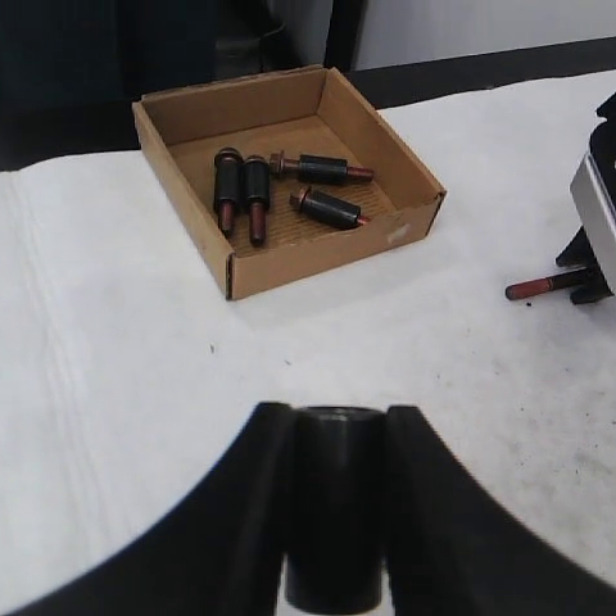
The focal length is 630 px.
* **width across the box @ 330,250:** 160 millimetres
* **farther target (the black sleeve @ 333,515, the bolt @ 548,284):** The bolt
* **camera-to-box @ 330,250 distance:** 384 millimetres
